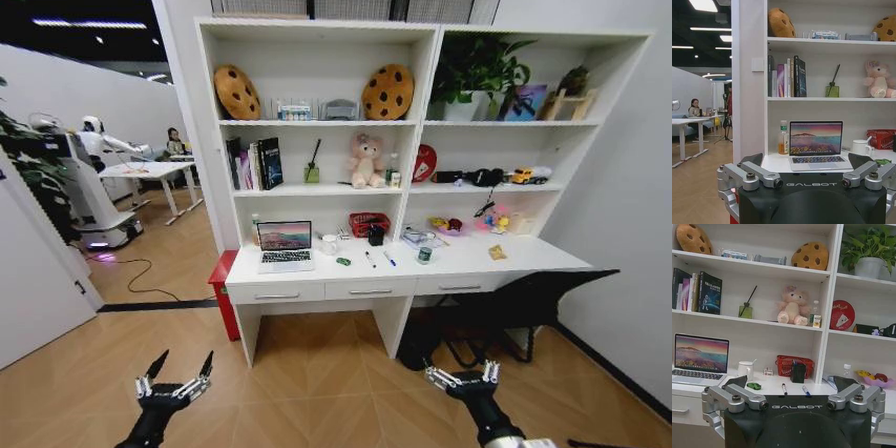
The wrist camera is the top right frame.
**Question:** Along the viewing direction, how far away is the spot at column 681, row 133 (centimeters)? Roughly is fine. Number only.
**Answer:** 330

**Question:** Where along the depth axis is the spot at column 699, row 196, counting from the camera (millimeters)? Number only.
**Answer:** 2146

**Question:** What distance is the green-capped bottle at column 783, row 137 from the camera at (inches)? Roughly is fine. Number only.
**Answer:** 43

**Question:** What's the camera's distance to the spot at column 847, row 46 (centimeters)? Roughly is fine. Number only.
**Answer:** 113

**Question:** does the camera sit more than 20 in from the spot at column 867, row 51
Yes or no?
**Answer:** yes

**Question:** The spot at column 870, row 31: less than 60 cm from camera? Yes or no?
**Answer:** no

